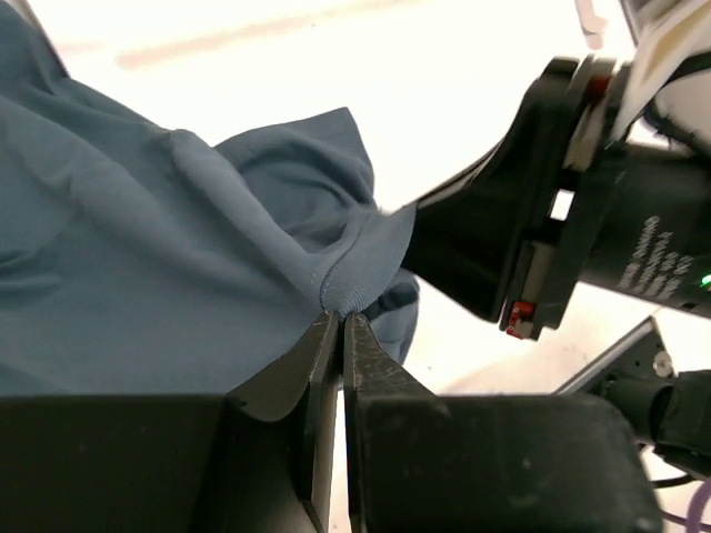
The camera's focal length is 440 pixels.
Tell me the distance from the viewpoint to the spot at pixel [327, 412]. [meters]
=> From the viewpoint of this photo, the spot at pixel [327, 412] is 0.100 m away.
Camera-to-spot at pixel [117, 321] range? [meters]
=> Along the camera's viewing axis, the spot at pixel [117, 321] is 0.271 m out.
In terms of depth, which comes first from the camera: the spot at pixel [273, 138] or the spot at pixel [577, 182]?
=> Weighing the spot at pixel [273, 138] against the spot at pixel [577, 182] for camera distance, the nearer is the spot at pixel [577, 182].
